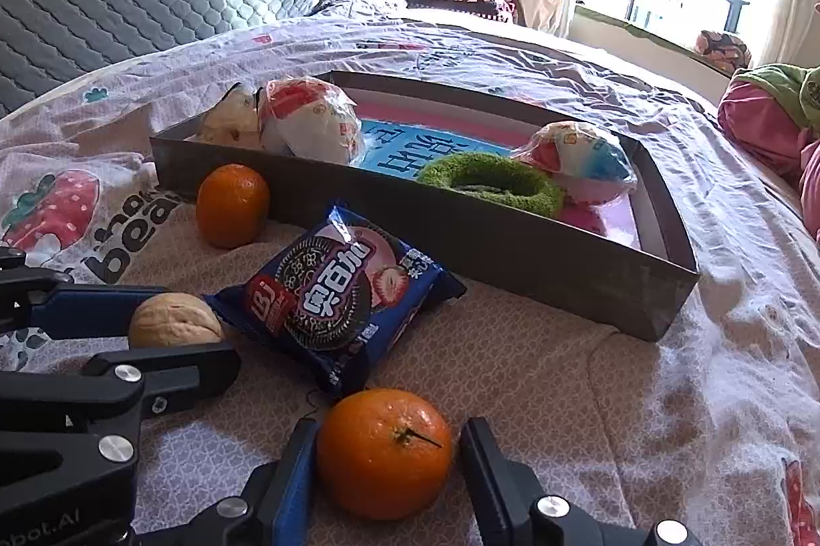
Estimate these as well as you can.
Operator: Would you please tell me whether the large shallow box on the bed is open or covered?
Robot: The box is open at the top, with its contents visible.
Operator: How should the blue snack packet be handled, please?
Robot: Grip it gently so that the biscuits inside don't get crushed and the wrapper doesn't tear.
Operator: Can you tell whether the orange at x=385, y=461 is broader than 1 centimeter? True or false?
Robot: true
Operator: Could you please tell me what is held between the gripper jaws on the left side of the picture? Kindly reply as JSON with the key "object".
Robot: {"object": "walnut"}
